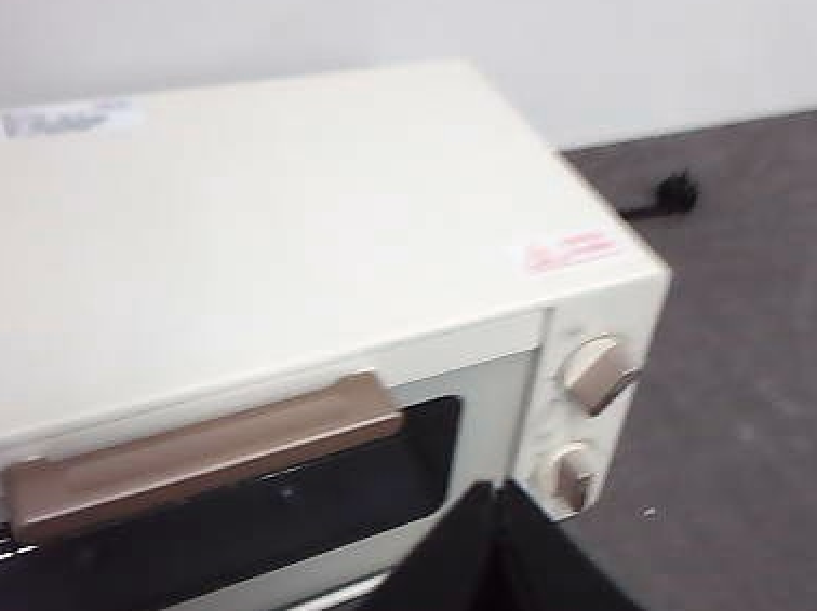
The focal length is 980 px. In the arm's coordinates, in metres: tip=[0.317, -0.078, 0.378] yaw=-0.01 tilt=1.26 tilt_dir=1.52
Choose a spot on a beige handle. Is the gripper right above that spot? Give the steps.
Beige handle: at (199, 456)
Spot straight below the gripper: below the picture
Offset right in the picture ≈ -0.085 m
Offset up in the picture ≈ 0.158 m
Picture right, in the arm's axes = (cos(yaw), sin(yaw)) = (cos(-0.01), sin(-0.01)) = (1.000, -0.010)
Picture up, in the arm's axes = (-sin(yaw), cos(yaw)) = (0.010, 1.000)
Move = offset right × picture right + offset up × picture up = -0.085 × (1.000, -0.010) + 0.158 × (0.010, 1.000) = (-0.083, 0.159) m
Goal = tip + move = (0.317, -0.078) + (-0.083, 0.159) = (0.234, 0.081) m
Length of the move = √((-0.083)² + 0.159²) = 0.179 m
Lined up (within 0.02 m)? 0.179 ≥ 0.02, so no
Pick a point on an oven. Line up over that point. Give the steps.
Oven: at (178, 251)
Spot straight below the gripper: below the picture
Offset right in the picture ≈ -0.115 m
Offset up in the picture ≈ 0.252 m
Picture right, in the arm's axes = (cos(yaw), sin(yaw)) = (cos(-0.01), sin(-0.01)) = (1.000, -0.010)
Picture up, in the arm's axes = (-sin(yaw), cos(yaw)) = (0.010, 1.000)
Move = offset right × picture right + offset up × picture up = -0.115 × (1.000, -0.010) + 0.252 × (0.010, 1.000) = (-0.112, 0.253) m
Goal = tip + move = (0.317, -0.078) + (-0.112, 0.253) = (0.205, 0.175) m
Length of the move = √((-0.112)² + 0.253²) = 0.277 m
Lined up to begin with (within 0.02 m)? 0.277 ≥ 0.02, so no
